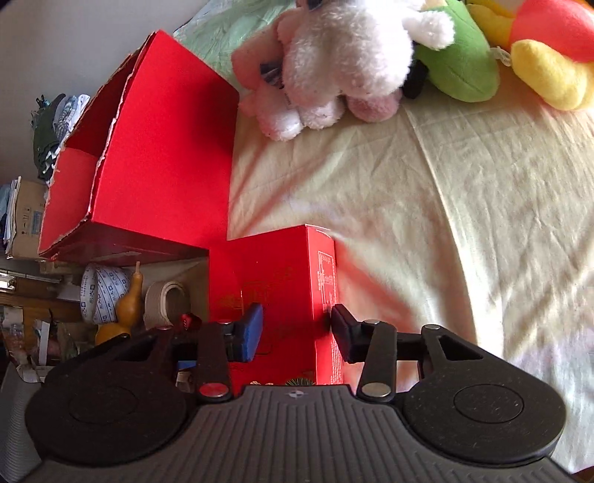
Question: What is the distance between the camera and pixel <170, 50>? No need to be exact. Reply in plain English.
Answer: The distance from the camera to pixel <170, 50> is 19 centimetres.

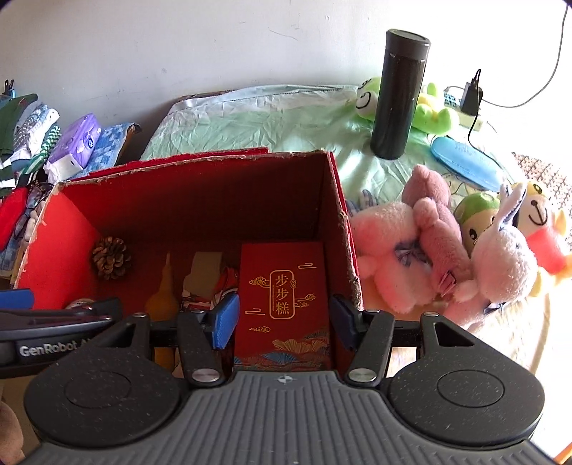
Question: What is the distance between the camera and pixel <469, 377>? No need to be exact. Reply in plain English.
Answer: The distance from the camera to pixel <469, 377> is 5 centimetres.

